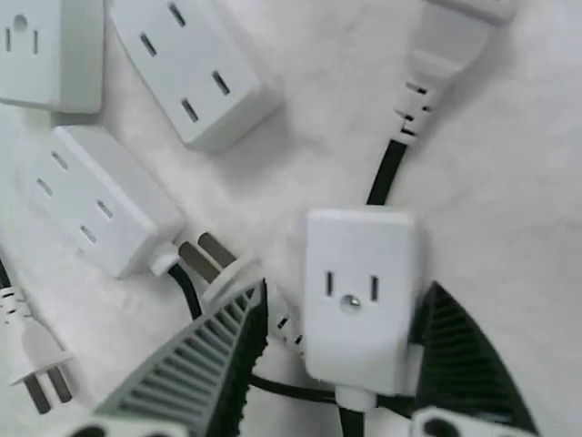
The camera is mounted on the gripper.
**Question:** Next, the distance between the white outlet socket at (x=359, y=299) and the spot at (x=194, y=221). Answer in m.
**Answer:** 0.060 m

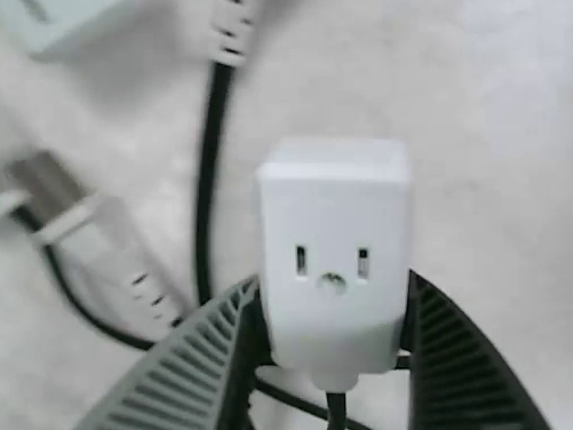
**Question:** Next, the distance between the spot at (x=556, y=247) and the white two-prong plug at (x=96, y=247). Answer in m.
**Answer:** 0.120 m

